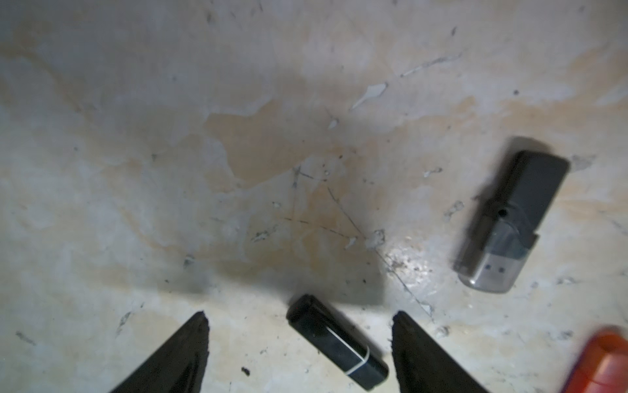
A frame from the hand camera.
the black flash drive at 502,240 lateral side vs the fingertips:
right
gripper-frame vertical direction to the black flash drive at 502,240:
up
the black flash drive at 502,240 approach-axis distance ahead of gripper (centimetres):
0.6
